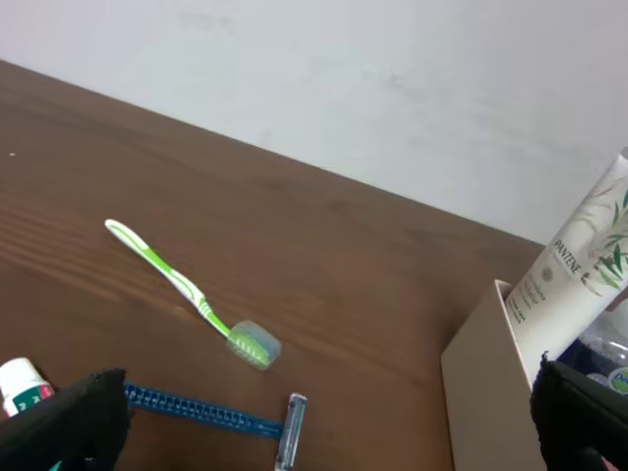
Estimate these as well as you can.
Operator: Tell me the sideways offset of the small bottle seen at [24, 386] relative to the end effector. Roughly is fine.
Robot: left: 6 inches
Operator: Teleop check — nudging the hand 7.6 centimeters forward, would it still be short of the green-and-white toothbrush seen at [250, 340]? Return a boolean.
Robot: true
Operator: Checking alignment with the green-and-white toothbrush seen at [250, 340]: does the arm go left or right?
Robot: left
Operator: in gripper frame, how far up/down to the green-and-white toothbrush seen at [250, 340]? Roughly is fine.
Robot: down: 5 inches
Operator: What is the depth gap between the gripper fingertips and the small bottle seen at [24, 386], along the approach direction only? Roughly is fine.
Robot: 4 inches
